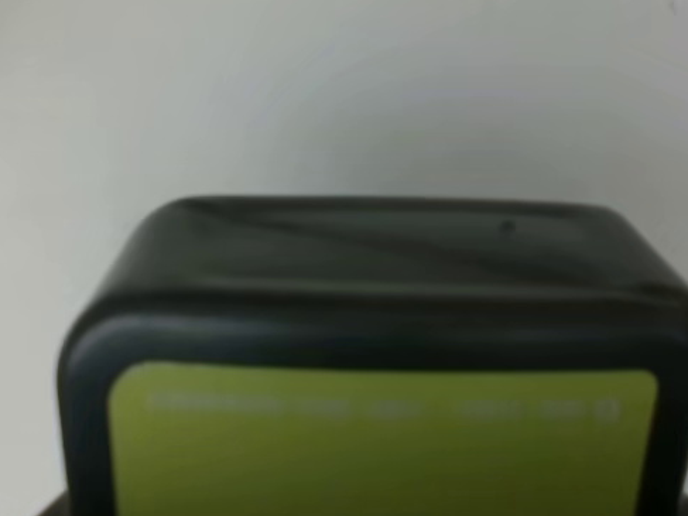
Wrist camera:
Prompt: Which is nearer in depth, point x=526, y=177 or point x=430, y=434?
Response: point x=430, y=434

Prompt: How far apart, point to point, are point x=598, y=440 and the green label seen at x=377, y=485 (cm)? No need to be exact.
Response: 2 centimeters

Prompt: Quick one: depth of point x=625, y=453 (cm)? No need to be exact.
Response: 8 centimeters

Prompt: how far is point x=488, y=188 from point x=430, y=434 in real life
Report lengths in cm. No need to be exact.
Response: 11 centimeters

Prompt: which is nearer, point x=656, y=209 or the green label seen at x=377, y=485
Response: the green label seen at x=377, y=485

